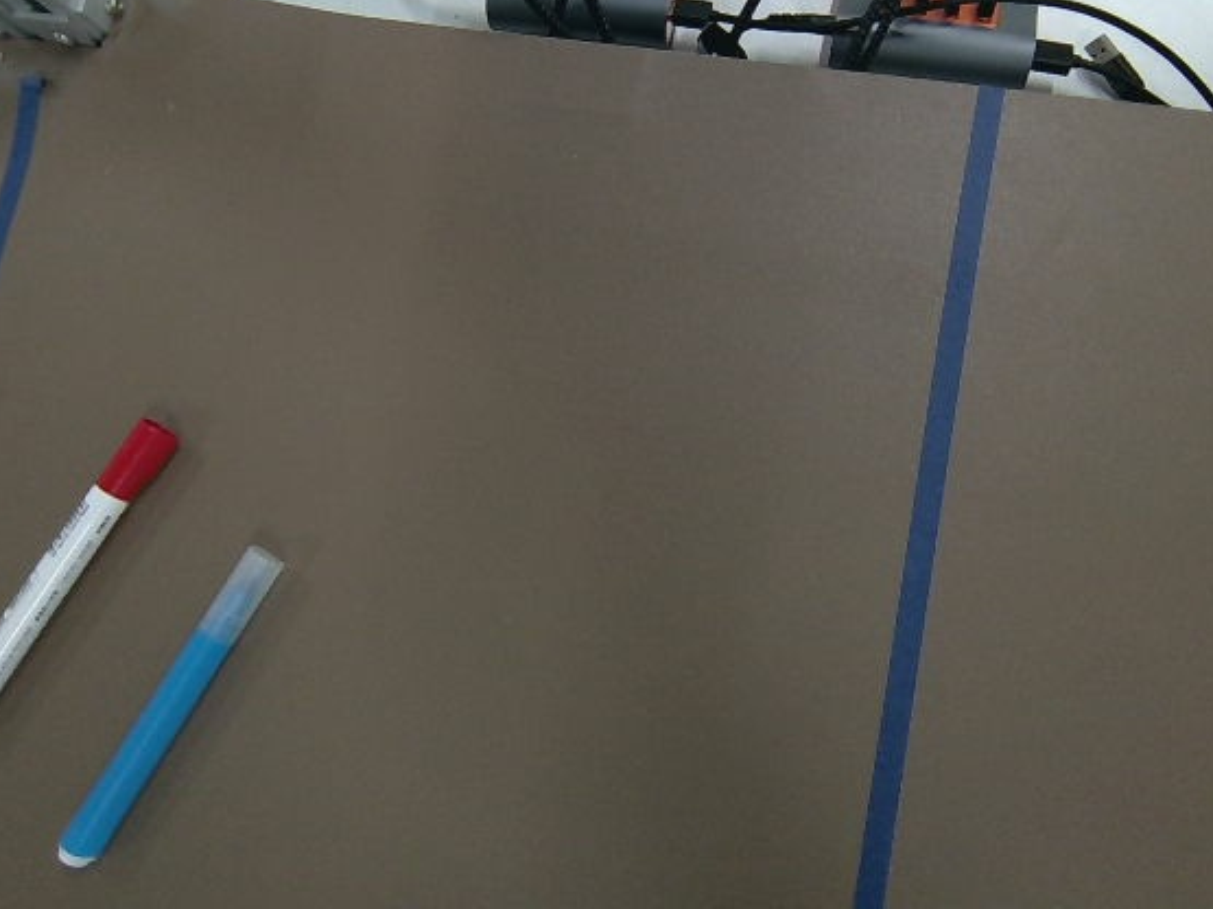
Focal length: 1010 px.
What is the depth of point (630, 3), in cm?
50.0
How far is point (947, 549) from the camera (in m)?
0.368
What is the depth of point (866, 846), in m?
0.353
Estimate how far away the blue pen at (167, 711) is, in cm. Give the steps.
True size: about 13.2 cm
Edge pixels: (69, 865), (268, 556)
Size in the image = sqrt((268 - 69)^2 + (865 - 556)^2) = 368 px
Depth = focal length * true size / size in the image = 1010 * 13.2 / 368 = 36.2 cm
